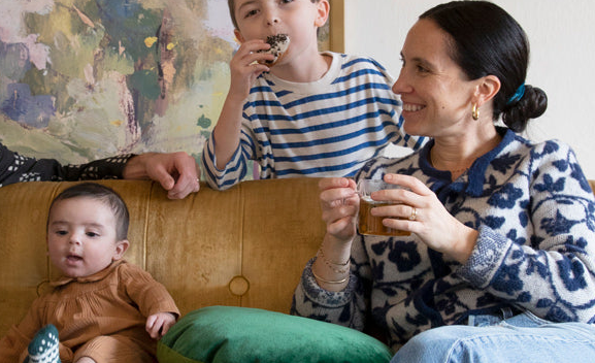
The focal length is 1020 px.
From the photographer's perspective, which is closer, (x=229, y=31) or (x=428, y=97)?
(x=428, y=97)

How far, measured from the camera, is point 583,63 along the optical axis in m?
2.84

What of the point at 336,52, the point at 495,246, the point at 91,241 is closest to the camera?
the point at 495,246

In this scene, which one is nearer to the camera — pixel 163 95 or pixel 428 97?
pixel 428 97

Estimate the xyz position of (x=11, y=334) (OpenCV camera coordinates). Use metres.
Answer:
(-0.62, 0.33, 2.19)

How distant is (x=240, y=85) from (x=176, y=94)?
656 mm

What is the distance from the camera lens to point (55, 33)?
2758 millimetres

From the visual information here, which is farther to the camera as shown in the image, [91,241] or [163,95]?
[163,95]

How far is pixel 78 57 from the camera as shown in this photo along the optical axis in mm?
2766

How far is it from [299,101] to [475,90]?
1.89ft

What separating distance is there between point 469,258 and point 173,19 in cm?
135

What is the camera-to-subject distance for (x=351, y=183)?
5.93ft

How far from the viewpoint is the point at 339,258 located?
1.92m

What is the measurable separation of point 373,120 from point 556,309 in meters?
0.78

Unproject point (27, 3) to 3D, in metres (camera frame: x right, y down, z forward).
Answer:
(-0.73, -0.48, 2.74)

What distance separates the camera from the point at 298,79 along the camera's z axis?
239 centimetres

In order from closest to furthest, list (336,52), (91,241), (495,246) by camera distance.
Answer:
(495,246), (91,241), (336,52)

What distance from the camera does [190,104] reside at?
2.80m

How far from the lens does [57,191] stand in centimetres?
235

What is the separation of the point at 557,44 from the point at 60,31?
53.1 inches

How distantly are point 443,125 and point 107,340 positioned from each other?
2.57ft

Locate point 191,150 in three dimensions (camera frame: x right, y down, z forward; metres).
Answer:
(-0.30, -0.09, 2.83)

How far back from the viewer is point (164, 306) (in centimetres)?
209
